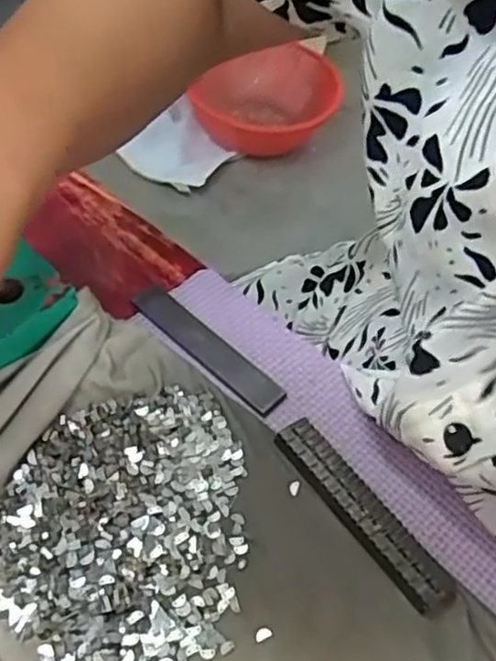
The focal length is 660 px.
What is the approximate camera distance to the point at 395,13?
0.27 meters

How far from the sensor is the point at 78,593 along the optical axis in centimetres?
26.1

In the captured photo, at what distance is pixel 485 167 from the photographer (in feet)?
0.82

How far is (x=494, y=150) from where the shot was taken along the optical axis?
250 millimetres

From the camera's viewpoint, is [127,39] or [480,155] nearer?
[480,155]

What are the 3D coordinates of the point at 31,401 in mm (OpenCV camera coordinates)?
(-101, 33, 300)

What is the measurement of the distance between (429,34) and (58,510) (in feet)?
0.81

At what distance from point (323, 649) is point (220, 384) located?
131 millimetres

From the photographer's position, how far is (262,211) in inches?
58.24

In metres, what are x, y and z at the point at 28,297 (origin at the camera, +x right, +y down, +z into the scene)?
(-0.103, -0.015, 0.301)

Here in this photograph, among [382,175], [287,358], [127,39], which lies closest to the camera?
[127,39]

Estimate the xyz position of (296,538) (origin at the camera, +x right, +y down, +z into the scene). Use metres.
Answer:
(0.021, 0.093, 0.293)

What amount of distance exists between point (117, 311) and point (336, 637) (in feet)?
0.65

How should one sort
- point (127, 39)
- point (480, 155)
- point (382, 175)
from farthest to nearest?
point (382, 175) > point (127, 39) > point (480, 155)

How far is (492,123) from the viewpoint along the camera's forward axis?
0.25 meters

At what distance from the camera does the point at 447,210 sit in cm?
26.7

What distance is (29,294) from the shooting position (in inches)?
11.92

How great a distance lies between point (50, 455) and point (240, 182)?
1.28m

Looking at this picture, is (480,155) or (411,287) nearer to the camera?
(480,155)

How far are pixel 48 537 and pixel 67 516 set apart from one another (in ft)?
0.04

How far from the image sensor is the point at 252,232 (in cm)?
144.4

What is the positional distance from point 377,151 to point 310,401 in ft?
0.41
